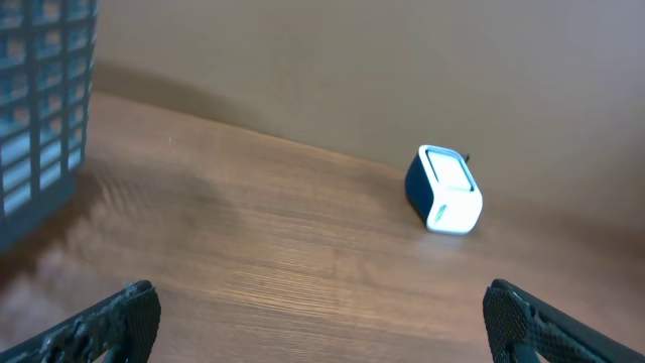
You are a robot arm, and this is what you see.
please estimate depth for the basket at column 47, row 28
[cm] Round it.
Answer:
23
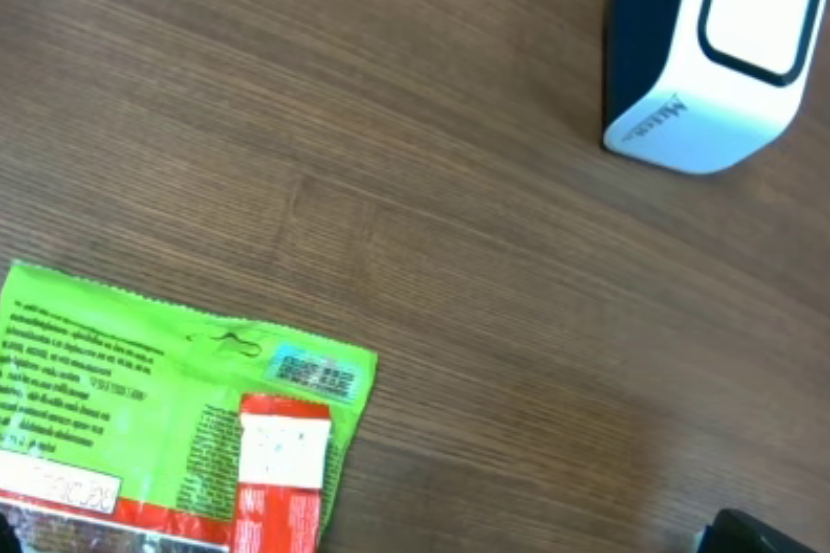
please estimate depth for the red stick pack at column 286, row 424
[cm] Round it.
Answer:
25
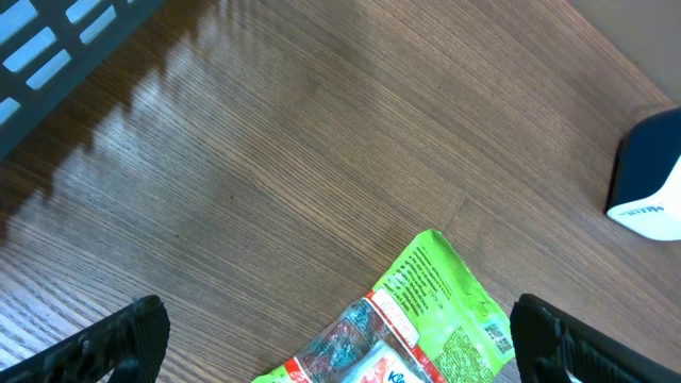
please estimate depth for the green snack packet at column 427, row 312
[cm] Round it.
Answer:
26
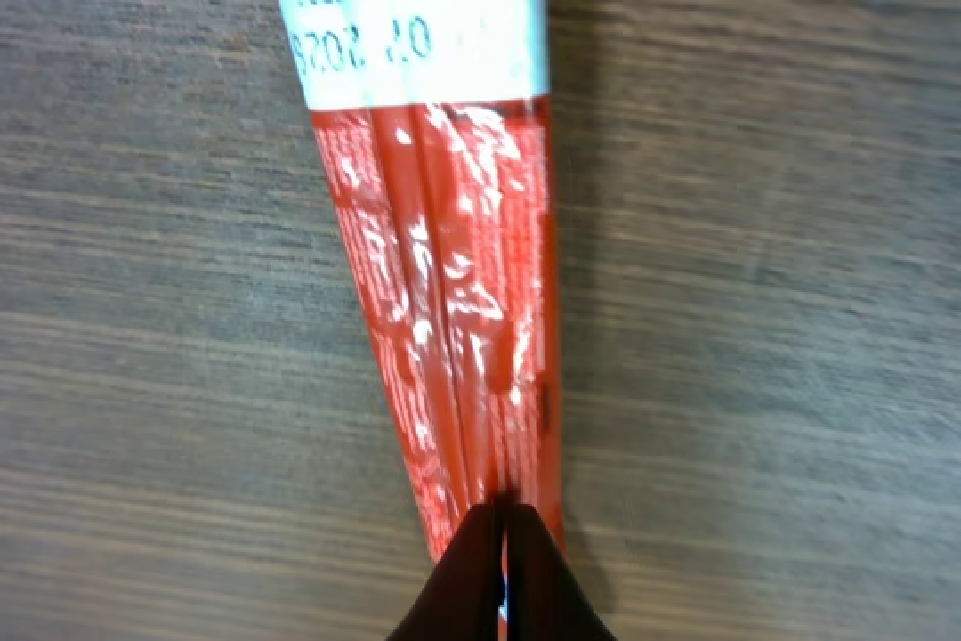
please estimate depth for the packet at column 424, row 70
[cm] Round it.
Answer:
7
